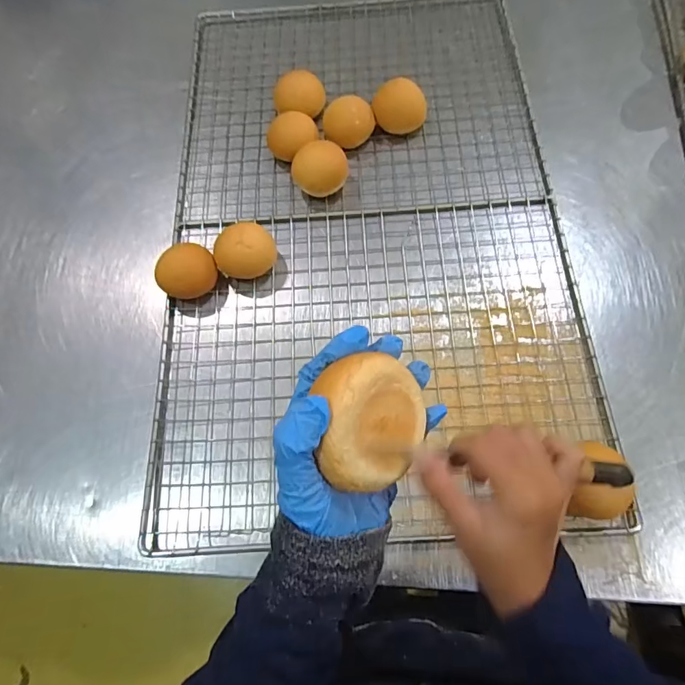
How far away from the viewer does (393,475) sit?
9.97 inches

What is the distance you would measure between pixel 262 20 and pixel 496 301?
0.646 m

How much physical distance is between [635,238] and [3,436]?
0.859 meters

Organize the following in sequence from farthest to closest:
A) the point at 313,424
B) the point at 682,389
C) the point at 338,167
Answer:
the point at 338,167
the point at 682,389
the point at 313,424

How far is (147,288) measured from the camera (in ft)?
2.094

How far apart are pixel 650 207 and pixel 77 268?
805 millimetres

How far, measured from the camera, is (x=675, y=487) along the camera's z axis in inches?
19.18

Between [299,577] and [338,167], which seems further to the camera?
[338,167]

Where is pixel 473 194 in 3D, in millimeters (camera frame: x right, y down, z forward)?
(187, -210, 657)

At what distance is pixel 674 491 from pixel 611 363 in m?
0.156

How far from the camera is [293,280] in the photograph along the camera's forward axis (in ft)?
2.063

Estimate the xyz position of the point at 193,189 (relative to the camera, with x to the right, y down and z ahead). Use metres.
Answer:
(-0.221, -0.226, 0.697)

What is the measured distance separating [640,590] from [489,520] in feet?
1.131

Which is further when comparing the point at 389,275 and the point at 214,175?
the point at 214,175

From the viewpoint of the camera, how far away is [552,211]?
63.8 centimetres

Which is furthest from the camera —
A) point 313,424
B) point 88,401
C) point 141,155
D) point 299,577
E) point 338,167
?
point 141,155

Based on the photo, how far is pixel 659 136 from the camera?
0.675 m

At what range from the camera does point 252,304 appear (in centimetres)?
62.2

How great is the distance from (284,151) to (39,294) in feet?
1.321

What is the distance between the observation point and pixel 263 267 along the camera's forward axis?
0.623 meters

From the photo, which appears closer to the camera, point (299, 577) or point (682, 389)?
point (299, 577)

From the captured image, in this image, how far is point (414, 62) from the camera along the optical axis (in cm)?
78.6

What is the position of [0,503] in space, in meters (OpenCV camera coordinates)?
(-0.403, 0.191, 0.539)
